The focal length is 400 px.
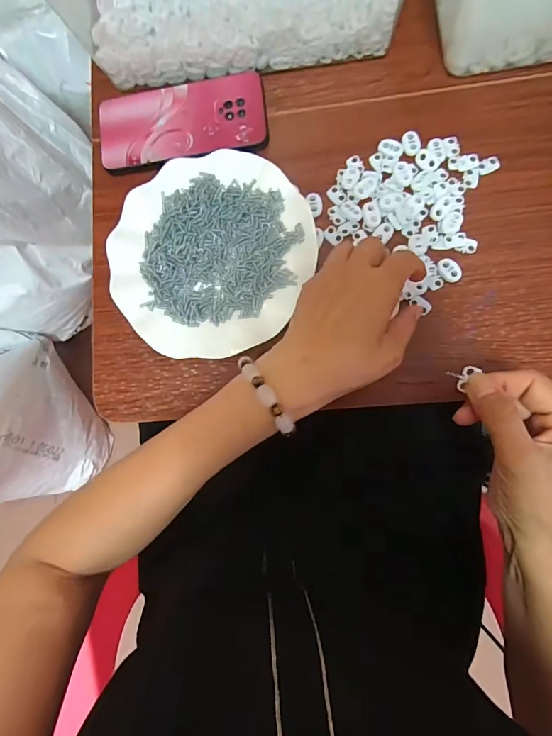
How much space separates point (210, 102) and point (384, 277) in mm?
269

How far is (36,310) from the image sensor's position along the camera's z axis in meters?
0.687

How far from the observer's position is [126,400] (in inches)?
14.60

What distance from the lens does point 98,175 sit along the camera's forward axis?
0.398m

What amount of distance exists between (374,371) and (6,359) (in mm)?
636

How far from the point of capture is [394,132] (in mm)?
366

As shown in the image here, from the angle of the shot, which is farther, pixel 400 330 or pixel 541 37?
pixel 541 37

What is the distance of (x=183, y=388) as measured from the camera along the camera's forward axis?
371 mm

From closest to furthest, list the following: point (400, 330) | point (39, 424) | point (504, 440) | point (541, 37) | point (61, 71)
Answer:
point (504, 440)
point (400, 330)
point (541, 37)
point (61, 71)
point (39, 424)

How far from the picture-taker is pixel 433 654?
0.342 meters

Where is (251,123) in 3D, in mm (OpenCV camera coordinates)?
(-23, -233, 378)

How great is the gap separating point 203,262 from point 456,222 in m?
0.227

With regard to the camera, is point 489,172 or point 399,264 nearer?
point 399,264

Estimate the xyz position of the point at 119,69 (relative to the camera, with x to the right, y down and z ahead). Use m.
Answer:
(-0.149, -0.283, 0.377)

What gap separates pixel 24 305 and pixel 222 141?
48.1cm

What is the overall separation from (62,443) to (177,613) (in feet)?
1.714

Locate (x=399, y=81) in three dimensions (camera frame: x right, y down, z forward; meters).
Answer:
(0.118, -0.274, 0.380)

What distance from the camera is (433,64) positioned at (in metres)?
0.371

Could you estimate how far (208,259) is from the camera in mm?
366

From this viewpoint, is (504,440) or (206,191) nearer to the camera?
(504,440)

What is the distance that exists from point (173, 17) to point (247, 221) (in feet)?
0.725

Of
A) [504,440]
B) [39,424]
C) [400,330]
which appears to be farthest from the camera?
[39,424]

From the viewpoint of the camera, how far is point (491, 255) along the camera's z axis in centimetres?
35.1
